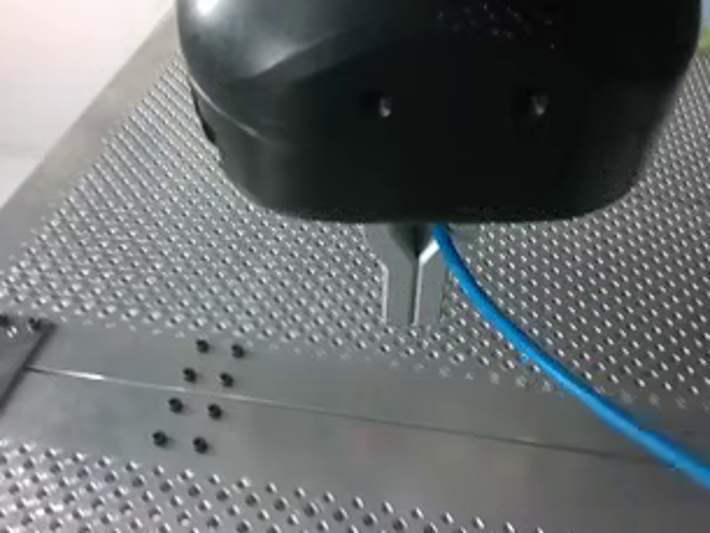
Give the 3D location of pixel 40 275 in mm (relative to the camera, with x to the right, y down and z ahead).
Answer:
(-282, 8, 637)

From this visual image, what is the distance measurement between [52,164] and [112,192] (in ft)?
0.296

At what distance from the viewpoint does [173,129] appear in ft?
2.698

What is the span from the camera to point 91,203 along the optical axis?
71.6cm

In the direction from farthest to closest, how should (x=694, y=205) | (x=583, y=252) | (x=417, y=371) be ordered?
(x=694, y=205) → (x=583, y=252) → (x=417, y=371)

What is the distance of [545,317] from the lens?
60.1 cm

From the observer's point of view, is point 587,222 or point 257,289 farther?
point 587,222

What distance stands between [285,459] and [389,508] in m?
0.082

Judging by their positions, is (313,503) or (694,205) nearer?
(313,503)

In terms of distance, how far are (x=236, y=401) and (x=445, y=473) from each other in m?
0.165

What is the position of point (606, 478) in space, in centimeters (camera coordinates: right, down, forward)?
(17.4, 14.7, 48.8)

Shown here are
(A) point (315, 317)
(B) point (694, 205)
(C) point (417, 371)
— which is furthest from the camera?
(B) point (694, 205)

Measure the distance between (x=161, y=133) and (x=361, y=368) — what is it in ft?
1.352

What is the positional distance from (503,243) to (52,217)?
17.33 inches

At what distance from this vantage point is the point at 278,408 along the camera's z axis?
52.9 cm

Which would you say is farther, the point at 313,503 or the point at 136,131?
the point at 136,131

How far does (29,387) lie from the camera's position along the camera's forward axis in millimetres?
543

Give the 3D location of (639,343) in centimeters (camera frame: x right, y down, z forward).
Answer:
(23.3, 6.3, 58.0)

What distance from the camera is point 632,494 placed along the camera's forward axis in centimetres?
47.9

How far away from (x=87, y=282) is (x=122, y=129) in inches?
10.18

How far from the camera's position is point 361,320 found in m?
0.599

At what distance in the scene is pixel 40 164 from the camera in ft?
2.517

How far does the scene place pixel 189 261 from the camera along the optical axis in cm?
65.3
